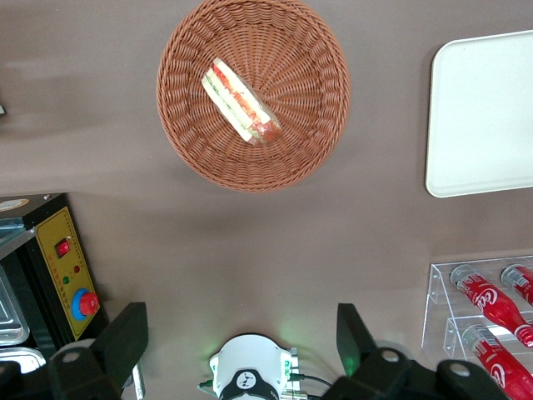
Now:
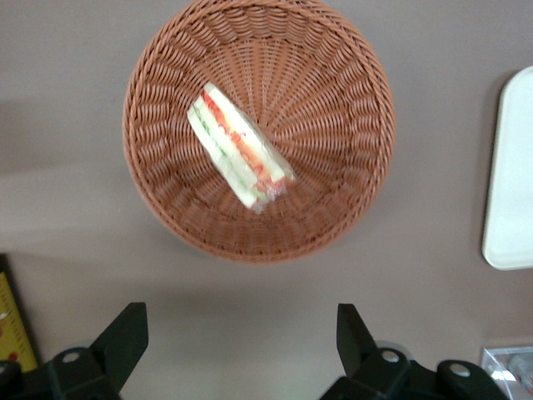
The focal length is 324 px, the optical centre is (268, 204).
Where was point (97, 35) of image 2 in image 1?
[133, 24]
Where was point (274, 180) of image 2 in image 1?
[264, 123]
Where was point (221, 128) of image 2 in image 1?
[227, 90]
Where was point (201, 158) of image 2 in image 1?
[212, 115]
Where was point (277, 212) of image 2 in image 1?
[269, 155]
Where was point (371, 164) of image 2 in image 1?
[334, 115]
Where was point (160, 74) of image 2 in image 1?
[182, 52]
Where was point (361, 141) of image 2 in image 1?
[328, 99]
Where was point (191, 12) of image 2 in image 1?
[204, 7]
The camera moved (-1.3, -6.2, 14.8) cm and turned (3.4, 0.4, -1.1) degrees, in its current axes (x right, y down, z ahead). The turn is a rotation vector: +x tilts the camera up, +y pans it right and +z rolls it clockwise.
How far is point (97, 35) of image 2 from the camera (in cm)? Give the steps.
Match in image 1: (133, 24)
Lens distortion: small
Corrected for the turn = (133, 24) rotated by (-3.4, -0.4, 1.1) degrees = (138, 45)
Parallax in x = 138 - 97 = 41 px
Pixels from centre = 138 - 268 = -130 px
Depth = (focal length × move right - pixels from centre × move ahead) / parallax = (324 × (-1.3) - (-130) × 14.8) / 41 = (-421.2 - (-1924)) / 41 = 1502.8 / 41 = 36.7 cm
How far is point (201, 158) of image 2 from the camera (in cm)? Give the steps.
Match in image 1: (212, 115)
Lens distortion: small
Corrected for the turn = (212, 115) rotated by (-3.4, -0.4, 1.1) degrees = (212, 134)
Parallax in y = 134 - 158 = -24 px
Pixels from centre = 134 - 204 = -70 px
Depth = (focal length × move down - pixels from centre × move ahead) / parallax = (324 × (-6.2) - (-70) × 14.8) / (-24) = (-2008.8 - (-1036)) / (-24) = -972.8 / (-24) = 40.5 cm
